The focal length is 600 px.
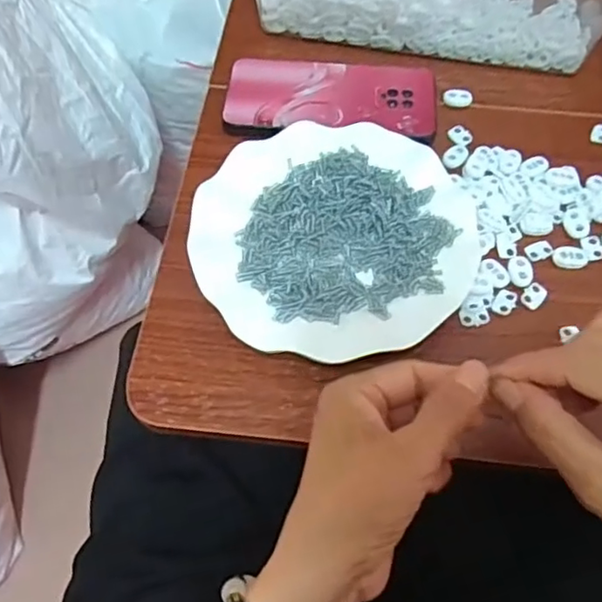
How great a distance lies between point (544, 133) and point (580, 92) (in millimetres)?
70

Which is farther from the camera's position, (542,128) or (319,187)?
(542,128)

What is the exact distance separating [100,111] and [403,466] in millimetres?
582

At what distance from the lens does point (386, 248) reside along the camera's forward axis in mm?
401

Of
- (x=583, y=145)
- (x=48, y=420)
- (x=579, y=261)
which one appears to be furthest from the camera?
(x=48, y=420)

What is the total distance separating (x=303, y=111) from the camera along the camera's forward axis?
1.520 feet

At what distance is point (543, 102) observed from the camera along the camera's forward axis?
495 mm

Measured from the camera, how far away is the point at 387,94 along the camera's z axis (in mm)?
472

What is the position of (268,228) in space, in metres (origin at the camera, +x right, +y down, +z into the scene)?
(-0.022, -0.049, 0.408)

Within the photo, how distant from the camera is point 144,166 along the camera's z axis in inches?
29.35

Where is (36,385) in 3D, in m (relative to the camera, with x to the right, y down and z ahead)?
(-0.385, 0.122, 0.874)

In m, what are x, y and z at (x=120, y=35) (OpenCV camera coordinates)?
(-0.237, -0.349, 0.790)

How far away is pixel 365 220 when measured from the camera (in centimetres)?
41.1

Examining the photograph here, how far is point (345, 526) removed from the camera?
0.786 ft

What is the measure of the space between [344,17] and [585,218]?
0.253m

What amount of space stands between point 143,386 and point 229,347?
57 millimetres

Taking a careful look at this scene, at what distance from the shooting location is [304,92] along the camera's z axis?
475 mm

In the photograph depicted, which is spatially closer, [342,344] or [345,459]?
[345,459]

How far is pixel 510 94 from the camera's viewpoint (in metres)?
0.501

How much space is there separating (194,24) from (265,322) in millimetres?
532

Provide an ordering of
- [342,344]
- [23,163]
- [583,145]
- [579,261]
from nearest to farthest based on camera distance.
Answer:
1. [342,344]
2. [579,261]
3. [583,145]
4. [23,163]

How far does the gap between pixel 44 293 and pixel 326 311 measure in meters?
0.484
